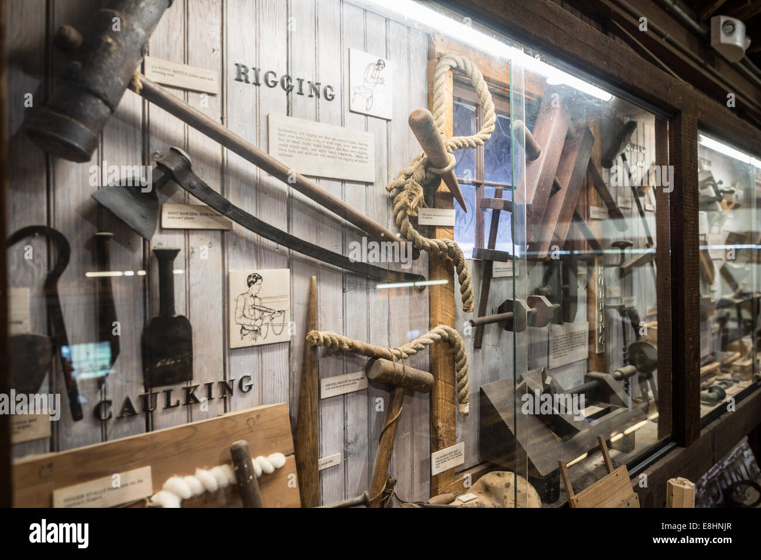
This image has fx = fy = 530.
- Jaw opening for the rusty metal tool located at (167, 332)? Roughly is fine. Tell me briefly.
- Looks like 9 centimetres.
- Work out how far the adze located at (190, 182) is from the camera's viewpoint. Roughly is fine. Tell me briefly.
- Depth: 99 centimetres.
- Could you tell me how long the rusty metal tool located at (167, 332) is in the real world? Roughly is fine. Tell me briefly.
- It's 25 centimetres long.
- Pick the nearer of the rusty metal tool located at (167, 332) and the hanging rope located at (431, 174). Tell me briefly.
- The rusty metal tool.
- Along the viewing direction, how far away is the wooden post located at (444, 316)? Roughly is fine. Tell me briefly.
- About 136 centimetres.
